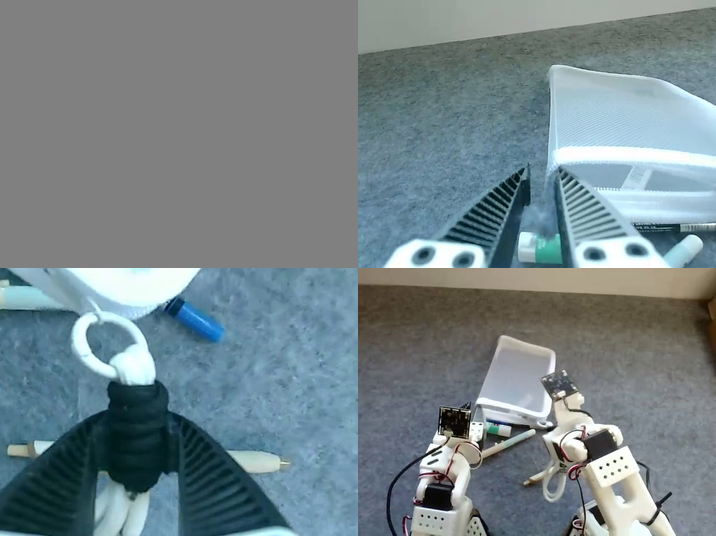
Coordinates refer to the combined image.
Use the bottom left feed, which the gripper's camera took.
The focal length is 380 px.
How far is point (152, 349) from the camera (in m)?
0.200
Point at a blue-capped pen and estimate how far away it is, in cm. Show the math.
Position in the image: (195, 319)
Edges: (189, 329), (201, 312)
Size in the image = √((201 − 189)² + (329 − 312)²) = 21 px
True size ≈ 1.1 cm
Depth = focal length × true size / size in the image = 380 × 1.1 / 21 = 19.9 cm
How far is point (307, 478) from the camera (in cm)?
20.1
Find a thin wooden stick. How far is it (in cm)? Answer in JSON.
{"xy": [252, 463], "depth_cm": 19.2}
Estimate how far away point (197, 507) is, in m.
0.087
